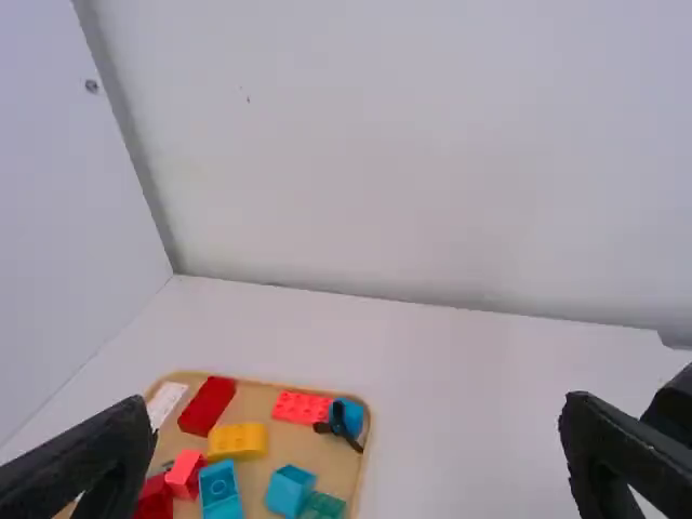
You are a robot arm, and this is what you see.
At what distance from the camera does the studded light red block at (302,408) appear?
45.9 centimeters
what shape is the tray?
rectangular with rounded corners
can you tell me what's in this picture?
a tan tray of colorful toy building blocks sits in a white corner, with black gripper fingers at the edges of the view.
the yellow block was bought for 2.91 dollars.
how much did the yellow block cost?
the yellow block cost 2.91 dollars.
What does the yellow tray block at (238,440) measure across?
3.3 centimeters
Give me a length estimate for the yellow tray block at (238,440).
5.8 centimeters
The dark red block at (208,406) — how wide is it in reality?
3.4 centimeters
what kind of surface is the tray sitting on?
it's sitting on a plain white surface with white walls around it.
